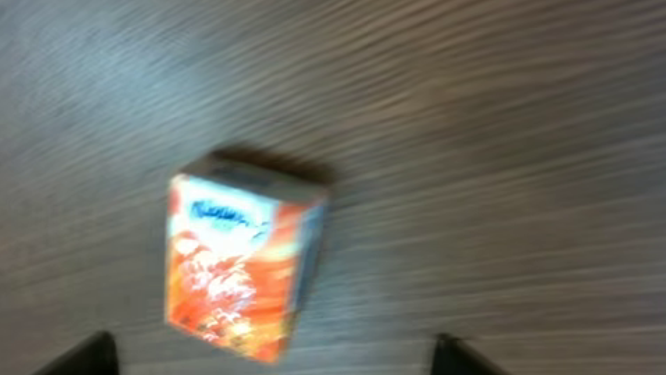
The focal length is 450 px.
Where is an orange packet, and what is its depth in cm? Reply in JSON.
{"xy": [245, 212], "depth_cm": 15.8}
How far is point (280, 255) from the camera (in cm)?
16.0
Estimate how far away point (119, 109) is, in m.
0.193
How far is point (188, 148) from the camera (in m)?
0.188
